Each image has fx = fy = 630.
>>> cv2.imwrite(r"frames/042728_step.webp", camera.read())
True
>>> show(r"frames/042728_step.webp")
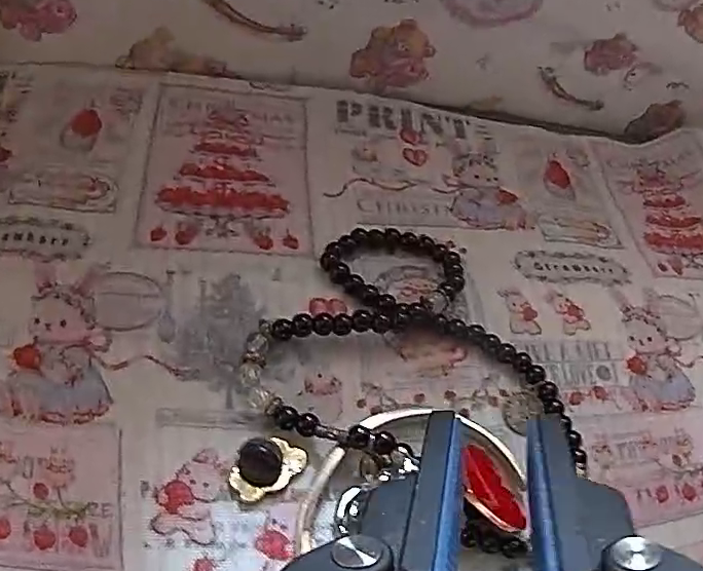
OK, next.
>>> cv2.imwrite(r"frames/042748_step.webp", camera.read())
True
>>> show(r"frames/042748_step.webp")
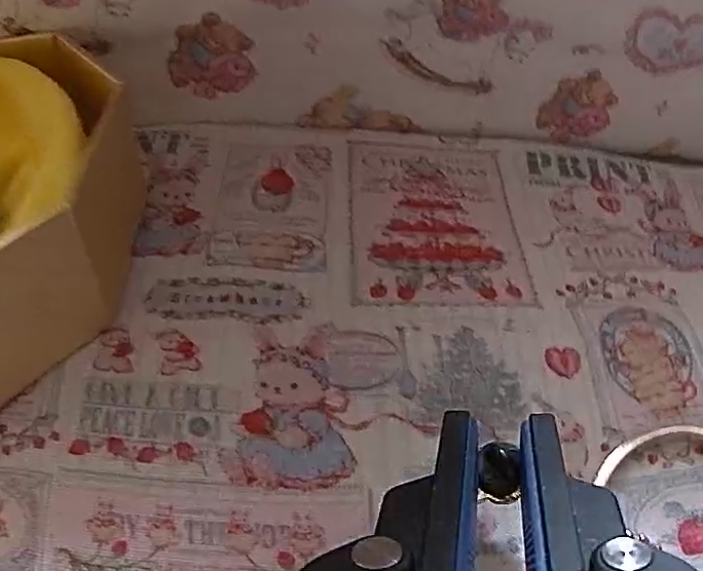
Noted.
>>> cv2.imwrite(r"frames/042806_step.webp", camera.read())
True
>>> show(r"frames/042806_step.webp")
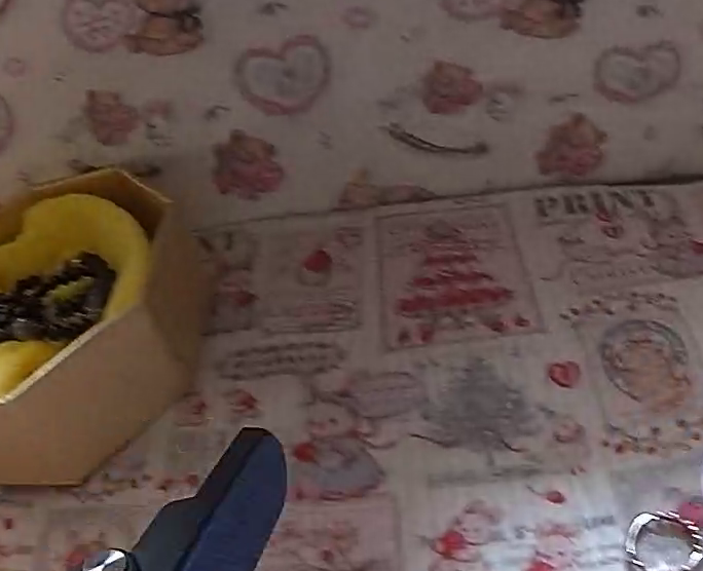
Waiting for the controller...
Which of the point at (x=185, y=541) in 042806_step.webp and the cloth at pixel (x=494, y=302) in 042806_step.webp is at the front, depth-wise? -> point at (x=185, y=541) in 042806_step.webp
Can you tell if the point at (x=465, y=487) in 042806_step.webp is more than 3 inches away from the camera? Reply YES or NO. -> YES
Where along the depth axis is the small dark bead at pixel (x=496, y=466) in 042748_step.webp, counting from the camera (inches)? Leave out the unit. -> 4.6
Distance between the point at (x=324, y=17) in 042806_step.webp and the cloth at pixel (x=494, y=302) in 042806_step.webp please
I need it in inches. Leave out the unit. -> 4.5
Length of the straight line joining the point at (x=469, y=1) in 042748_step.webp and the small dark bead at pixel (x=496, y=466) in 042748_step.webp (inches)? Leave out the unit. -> 5.5
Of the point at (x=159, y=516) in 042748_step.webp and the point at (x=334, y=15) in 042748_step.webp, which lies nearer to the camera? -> point at (x=159, y=516) in 042748_step.webp
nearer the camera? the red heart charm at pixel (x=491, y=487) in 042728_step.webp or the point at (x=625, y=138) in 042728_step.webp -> red heart charm at pixel (x=491, y=487) in 042728_step.webp
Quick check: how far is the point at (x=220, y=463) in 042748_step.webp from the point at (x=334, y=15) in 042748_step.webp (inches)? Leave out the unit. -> 5.3
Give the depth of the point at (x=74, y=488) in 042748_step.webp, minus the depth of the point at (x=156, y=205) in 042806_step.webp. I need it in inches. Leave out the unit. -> -3.5
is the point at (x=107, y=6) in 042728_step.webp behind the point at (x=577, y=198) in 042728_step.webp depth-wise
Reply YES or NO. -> NO
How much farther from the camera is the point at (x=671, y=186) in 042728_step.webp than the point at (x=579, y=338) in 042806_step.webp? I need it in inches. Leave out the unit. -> 2.0
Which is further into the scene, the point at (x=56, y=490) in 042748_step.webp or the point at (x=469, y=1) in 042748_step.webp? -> point at (x=469, y=1) in 042748_step.webp
